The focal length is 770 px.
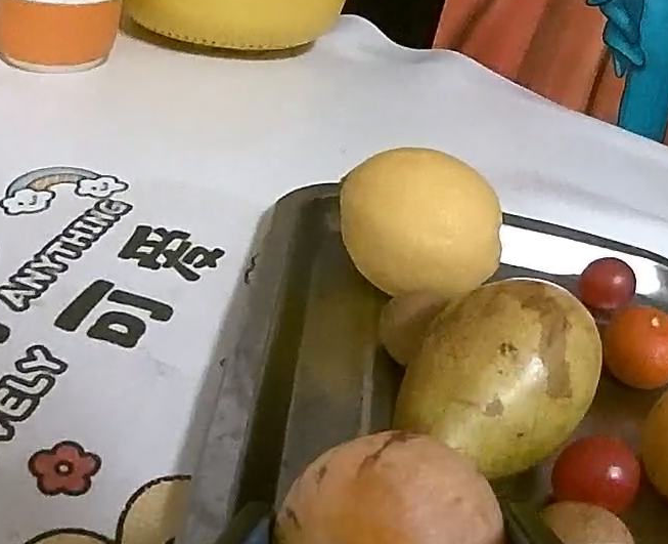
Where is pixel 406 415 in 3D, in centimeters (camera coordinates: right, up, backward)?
(1.9, -3.8, -19.9)

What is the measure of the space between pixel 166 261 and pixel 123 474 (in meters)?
0.11

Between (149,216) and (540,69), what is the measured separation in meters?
0.68

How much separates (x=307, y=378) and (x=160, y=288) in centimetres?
6.6

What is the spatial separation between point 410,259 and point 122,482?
12.9 cm

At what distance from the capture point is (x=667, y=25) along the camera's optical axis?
0.81 m

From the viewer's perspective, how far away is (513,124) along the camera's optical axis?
528mm

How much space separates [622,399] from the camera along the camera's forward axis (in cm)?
26.2

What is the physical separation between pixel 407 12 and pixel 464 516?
819 mm

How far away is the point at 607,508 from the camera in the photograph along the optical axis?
19.5 cm

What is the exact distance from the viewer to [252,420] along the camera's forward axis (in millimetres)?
202

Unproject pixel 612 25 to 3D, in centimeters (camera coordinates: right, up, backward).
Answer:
(32.1, 29.6, -82.1)

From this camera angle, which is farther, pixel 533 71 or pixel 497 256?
pixel 533 71

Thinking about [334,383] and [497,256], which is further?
[497,256]

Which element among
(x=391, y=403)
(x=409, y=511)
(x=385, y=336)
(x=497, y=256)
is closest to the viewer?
(x=409, y=511)

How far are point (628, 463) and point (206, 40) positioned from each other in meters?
0.41

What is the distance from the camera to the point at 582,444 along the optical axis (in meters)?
0.21

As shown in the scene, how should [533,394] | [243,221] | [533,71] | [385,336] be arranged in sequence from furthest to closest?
[533,71] > [243,221] > [385,336] > [533,394]

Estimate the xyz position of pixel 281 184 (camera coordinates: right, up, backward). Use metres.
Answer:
(-0.025, 0.041, -0.361)

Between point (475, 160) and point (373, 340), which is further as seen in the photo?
point (475, 160)

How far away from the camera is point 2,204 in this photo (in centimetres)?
29.1

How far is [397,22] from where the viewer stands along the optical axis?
0.88 m

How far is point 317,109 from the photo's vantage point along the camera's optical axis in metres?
0.46
